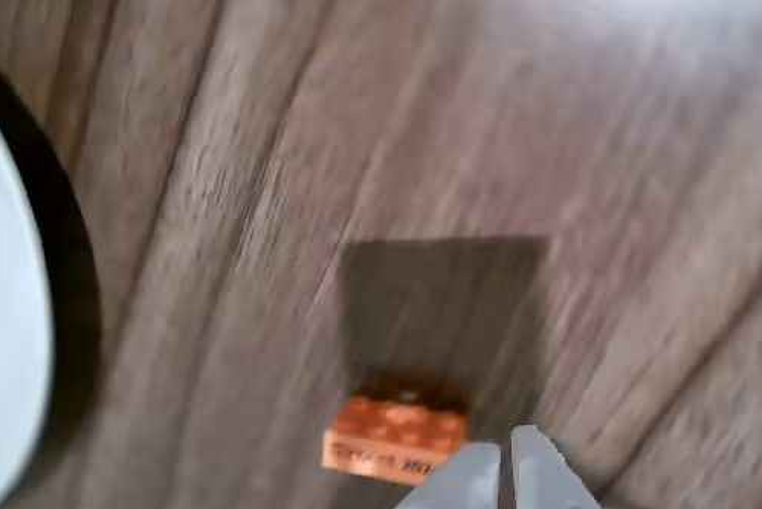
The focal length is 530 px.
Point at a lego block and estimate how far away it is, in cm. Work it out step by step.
Location: (381, 439)
Opposite edges: (386, 478), (401, 402)
Size in the image = √((401 − 386)² + (478 − 402)²) = 77 px
Physical size ≈ 2.1 cm
Distance = focal length × physical size / size in the image = 530 × 2.1 / 77 = 14.5 cm
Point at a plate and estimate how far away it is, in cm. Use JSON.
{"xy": [23, 311], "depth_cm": 15.5}
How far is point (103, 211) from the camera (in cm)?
16.2
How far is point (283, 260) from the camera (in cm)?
15.3
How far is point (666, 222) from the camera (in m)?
0.130
